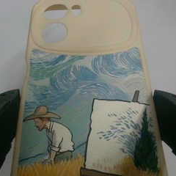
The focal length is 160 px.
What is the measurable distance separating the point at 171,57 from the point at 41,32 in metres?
0.184

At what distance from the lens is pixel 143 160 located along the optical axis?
7.8 centimetres

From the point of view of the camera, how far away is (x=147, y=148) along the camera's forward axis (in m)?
0.080

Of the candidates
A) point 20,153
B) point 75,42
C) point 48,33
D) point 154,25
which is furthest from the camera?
point 154,25

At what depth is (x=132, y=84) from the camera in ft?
0.298

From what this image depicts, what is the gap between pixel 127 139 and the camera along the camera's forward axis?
0.080 m

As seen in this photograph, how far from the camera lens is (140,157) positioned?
0.078 metres

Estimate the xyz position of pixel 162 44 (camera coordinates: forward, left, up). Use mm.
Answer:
(229, -101, 60)

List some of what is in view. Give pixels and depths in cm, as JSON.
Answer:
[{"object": "cream phone case", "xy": [85, 92], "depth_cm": 8.7}]

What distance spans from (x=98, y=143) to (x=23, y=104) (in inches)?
1.73

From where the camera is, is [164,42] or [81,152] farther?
[164,42]

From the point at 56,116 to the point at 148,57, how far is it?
0.175m

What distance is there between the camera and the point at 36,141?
0.246 feet

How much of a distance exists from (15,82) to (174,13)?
25.2cm

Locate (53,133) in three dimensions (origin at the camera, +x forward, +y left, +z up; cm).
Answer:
(7.7, 1.7, -2.3)

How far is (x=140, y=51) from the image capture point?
10.0cm

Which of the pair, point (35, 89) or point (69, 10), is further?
point (69, 10)

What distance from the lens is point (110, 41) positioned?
101 mm
